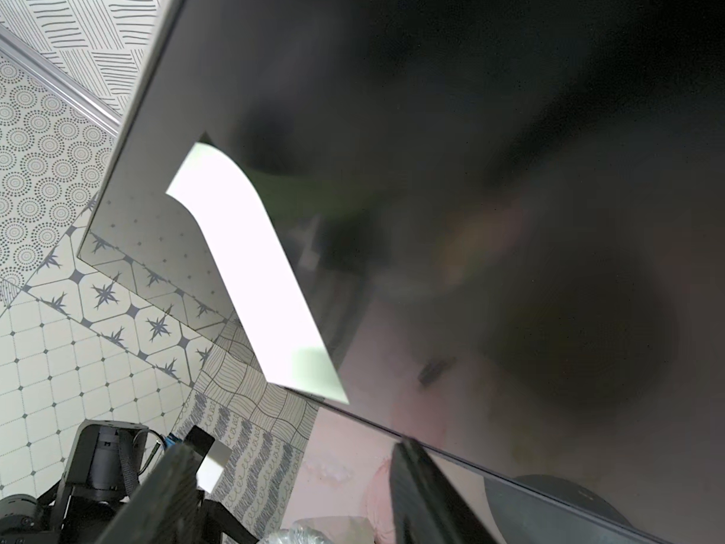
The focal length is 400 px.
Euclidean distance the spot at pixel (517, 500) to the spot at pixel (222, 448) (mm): 359
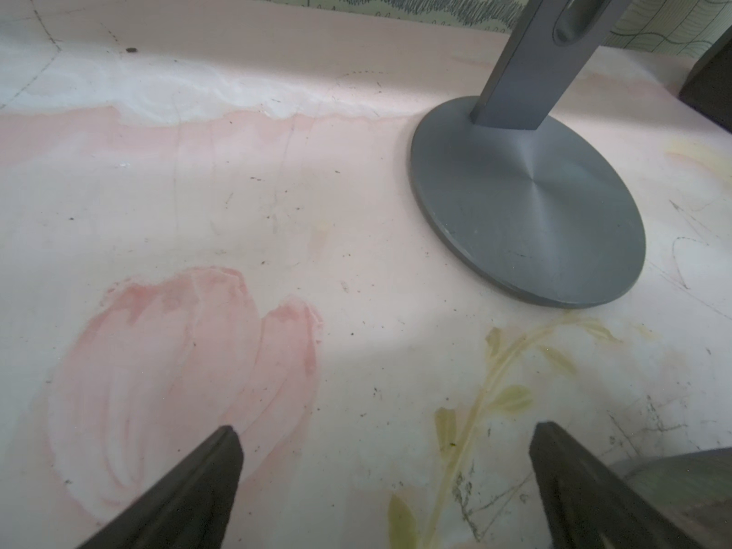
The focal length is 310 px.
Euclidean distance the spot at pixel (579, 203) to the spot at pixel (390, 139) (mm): 158
